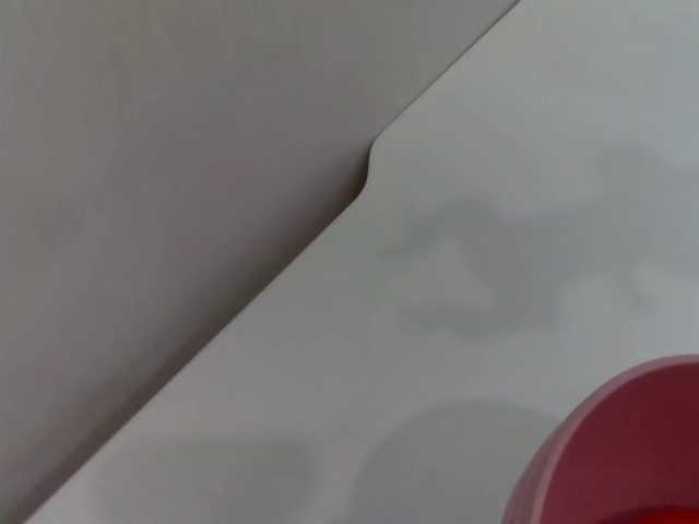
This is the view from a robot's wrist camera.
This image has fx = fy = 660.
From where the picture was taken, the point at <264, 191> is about 393 mm away.
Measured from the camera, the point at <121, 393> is 379 mm away.
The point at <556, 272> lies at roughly 397 mm from the camera.
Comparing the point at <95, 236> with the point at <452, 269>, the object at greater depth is the point at <452, 269>.
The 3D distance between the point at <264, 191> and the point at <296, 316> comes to 76 mm.
